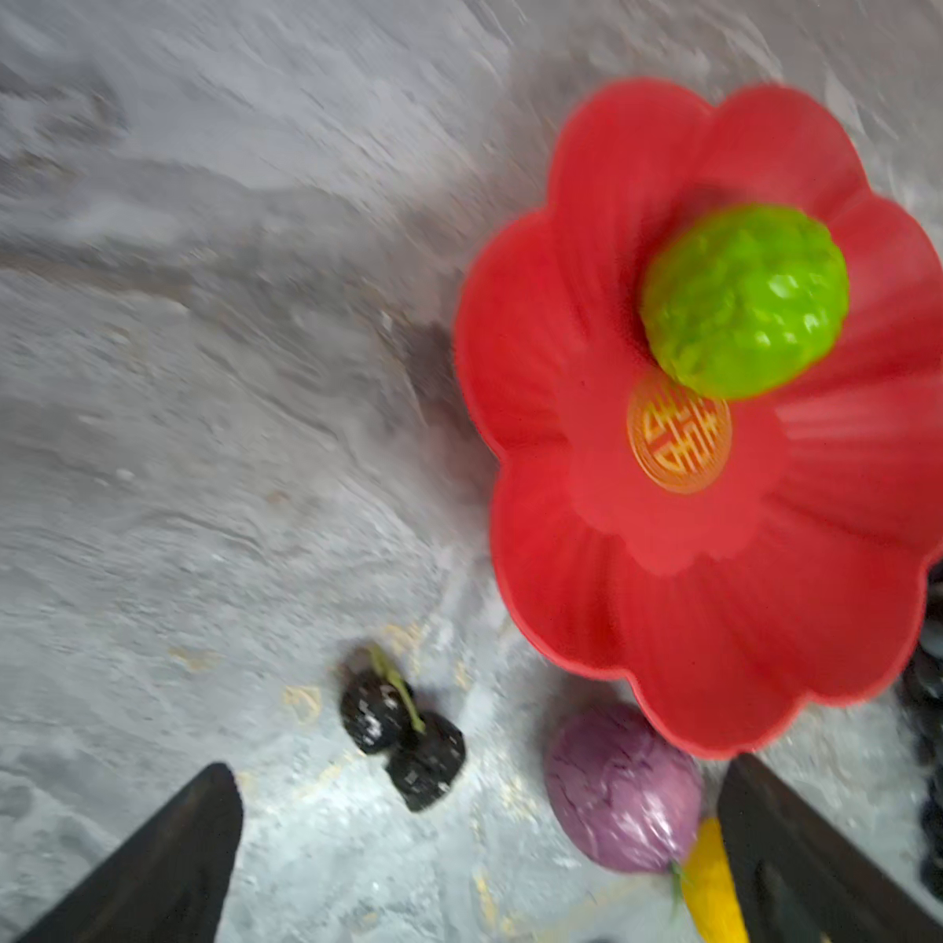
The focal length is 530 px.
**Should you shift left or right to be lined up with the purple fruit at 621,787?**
right

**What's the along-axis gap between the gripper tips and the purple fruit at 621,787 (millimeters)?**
approximately 65 millimeters

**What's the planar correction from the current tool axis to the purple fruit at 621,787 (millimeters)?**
54 millimeters to the right / 92 millimeters down

